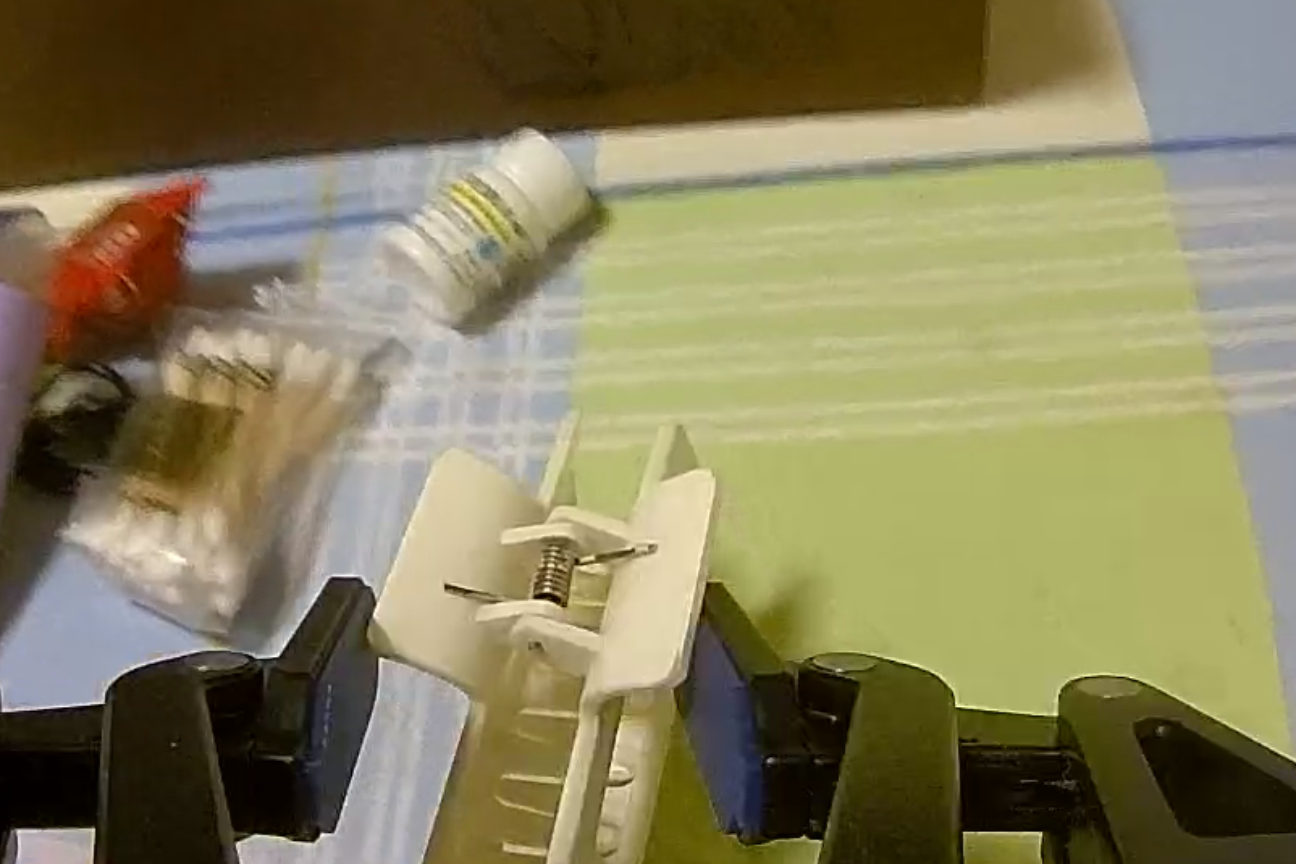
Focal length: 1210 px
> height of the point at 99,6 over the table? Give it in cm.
Approximately 6.7 cm.
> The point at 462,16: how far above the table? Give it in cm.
Approximately 4.5 cm.
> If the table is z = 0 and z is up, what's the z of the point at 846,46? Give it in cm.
Approximately 2.4 cm.
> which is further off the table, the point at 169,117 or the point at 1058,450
The point at 169,117.
